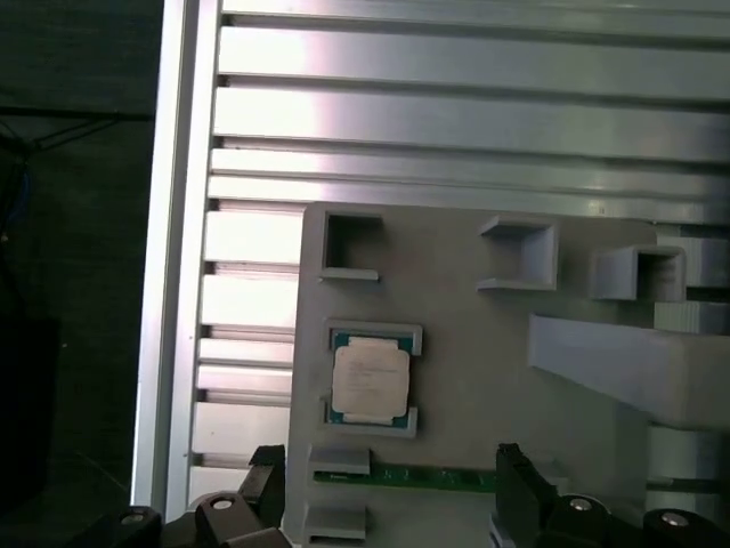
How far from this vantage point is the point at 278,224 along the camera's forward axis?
285 millimetres

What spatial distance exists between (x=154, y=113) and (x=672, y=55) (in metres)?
1.170

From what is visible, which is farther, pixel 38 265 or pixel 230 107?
pixel 38 265

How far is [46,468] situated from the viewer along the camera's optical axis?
1.117 meters

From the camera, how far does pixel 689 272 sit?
0.925 ft

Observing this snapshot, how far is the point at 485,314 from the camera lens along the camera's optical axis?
0.902 ft

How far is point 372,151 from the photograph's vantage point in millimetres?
287

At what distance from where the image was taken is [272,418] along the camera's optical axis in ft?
0.920

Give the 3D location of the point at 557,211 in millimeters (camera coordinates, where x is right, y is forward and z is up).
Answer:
(122, 284, 42)

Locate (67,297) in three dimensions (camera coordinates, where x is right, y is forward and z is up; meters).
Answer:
(-0.747, 1.136, -0.047)

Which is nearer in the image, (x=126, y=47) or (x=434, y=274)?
(x=434, y=274)

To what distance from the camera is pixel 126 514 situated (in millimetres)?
98

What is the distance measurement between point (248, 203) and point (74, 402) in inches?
43.88

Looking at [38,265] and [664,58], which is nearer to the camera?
[664,58]

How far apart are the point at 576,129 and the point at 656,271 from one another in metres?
0.101

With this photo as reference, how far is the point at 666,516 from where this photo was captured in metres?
0.100

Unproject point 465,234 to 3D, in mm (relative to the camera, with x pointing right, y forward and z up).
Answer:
(63, 277, 27)

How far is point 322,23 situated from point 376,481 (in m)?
0.282

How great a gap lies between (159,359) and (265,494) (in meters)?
0.194

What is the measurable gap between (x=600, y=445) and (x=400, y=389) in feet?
0.424

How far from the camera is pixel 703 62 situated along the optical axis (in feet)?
0.937
